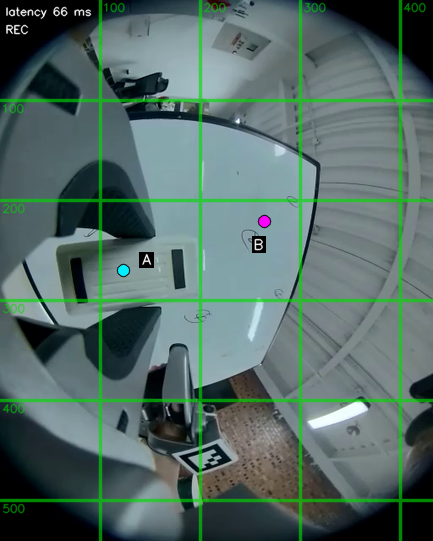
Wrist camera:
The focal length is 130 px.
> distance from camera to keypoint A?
6.1 centimetres
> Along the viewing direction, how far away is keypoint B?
31.7 centimetres
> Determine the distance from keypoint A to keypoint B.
33.9 centimetres
